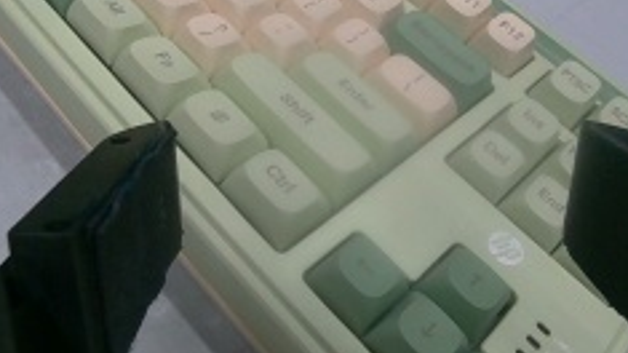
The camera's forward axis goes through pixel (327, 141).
Operator: Report x, y, z in m for the Ctrl key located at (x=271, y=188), relative to the camera, with axes x right, y down, z forward.
Robot: (-0.013, 0.011, 0.139)
